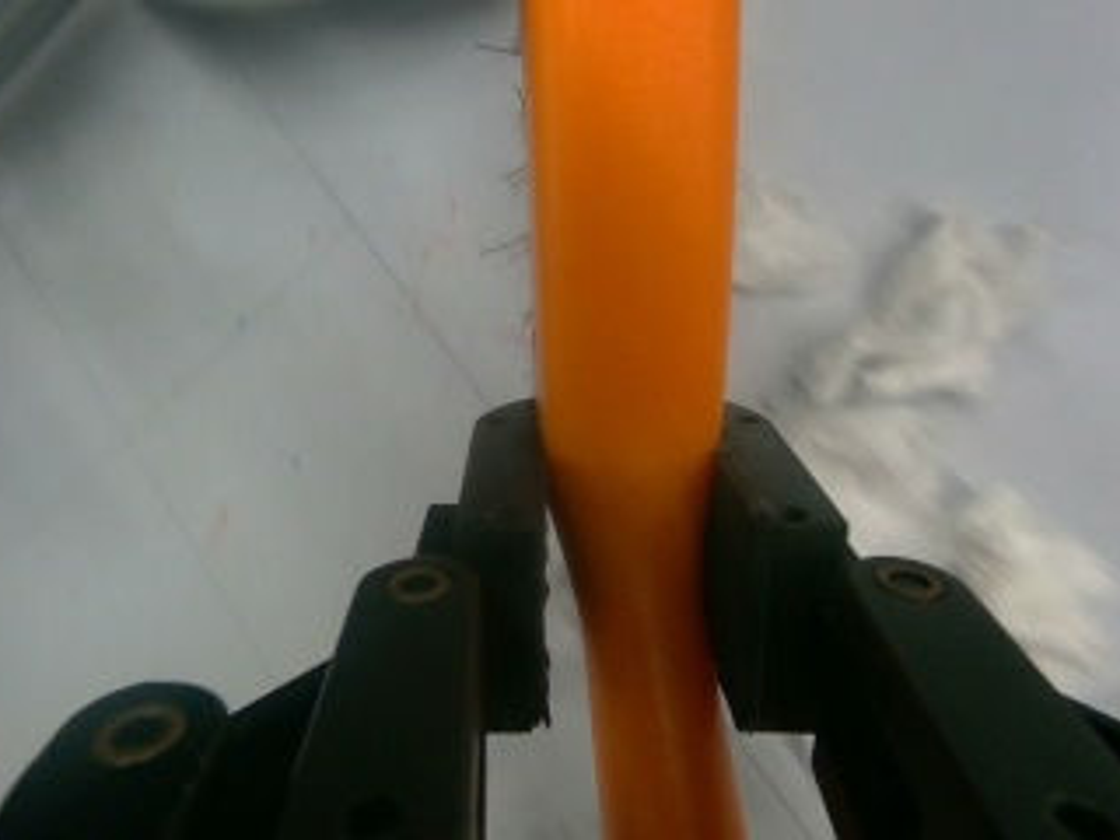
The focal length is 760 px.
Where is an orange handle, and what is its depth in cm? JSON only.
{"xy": [628, 61], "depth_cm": 8.0}
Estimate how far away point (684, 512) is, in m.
0.092
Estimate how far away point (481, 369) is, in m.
0.188
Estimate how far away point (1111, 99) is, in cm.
15.2
